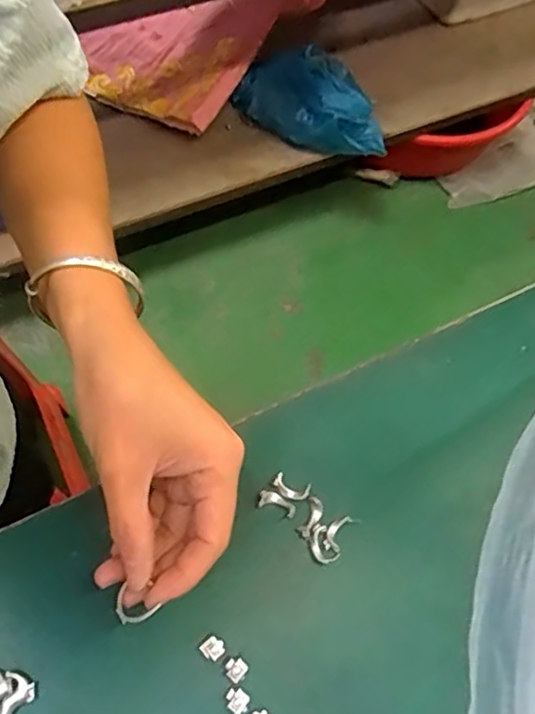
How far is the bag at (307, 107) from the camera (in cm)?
106.5
